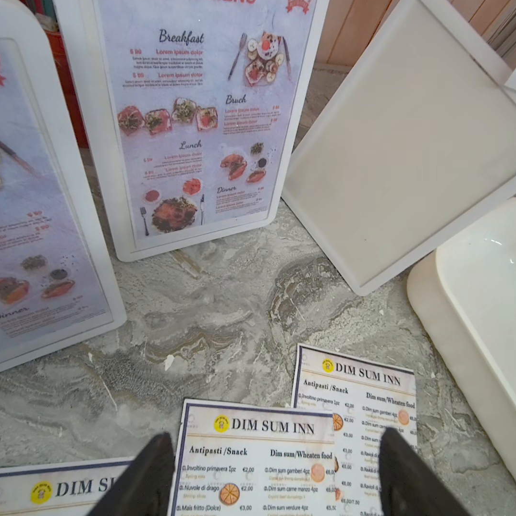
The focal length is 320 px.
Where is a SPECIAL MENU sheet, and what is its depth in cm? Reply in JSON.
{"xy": [204, 32], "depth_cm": 19.8}
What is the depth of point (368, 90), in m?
0.28
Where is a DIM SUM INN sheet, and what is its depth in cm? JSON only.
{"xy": [252, 489], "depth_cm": 26.4}
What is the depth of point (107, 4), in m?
0.17
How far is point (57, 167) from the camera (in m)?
0.16
